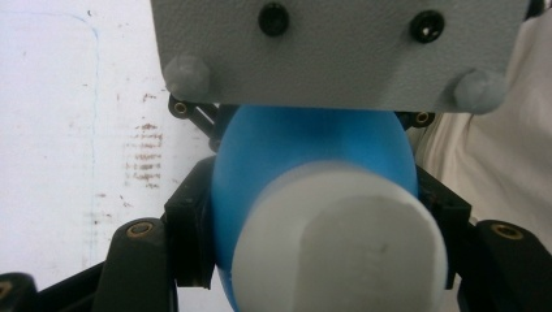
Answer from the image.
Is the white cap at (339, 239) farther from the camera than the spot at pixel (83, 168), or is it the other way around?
spot at pixel (83, 168)
